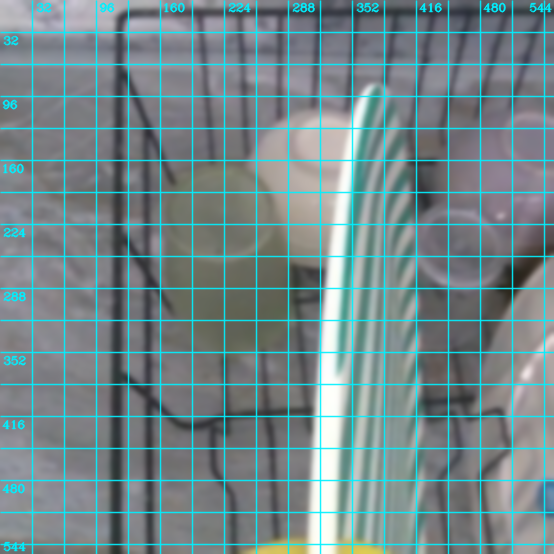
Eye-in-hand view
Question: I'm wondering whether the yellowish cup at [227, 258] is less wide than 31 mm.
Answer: no

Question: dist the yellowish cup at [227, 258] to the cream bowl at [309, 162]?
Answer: 118 mm

